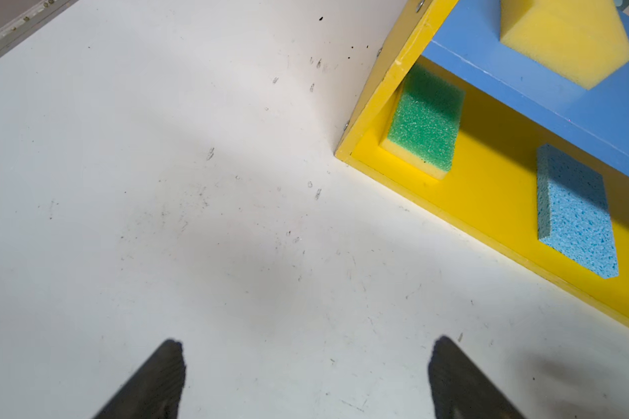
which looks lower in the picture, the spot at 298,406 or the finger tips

the spot at 298,406

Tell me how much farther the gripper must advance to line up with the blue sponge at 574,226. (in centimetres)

about 20.8 cm

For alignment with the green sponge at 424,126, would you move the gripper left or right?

right

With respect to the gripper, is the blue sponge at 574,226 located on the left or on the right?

right

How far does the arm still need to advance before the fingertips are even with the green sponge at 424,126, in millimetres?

about 249 mm

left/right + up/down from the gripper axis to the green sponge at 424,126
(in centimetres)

11.8 cm to the right and 3.4 cm down

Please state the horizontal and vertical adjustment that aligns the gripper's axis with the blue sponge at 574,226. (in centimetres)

26.7 cm to the right and 11.7 cm down

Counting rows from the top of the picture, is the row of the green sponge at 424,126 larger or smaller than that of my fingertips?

smaller

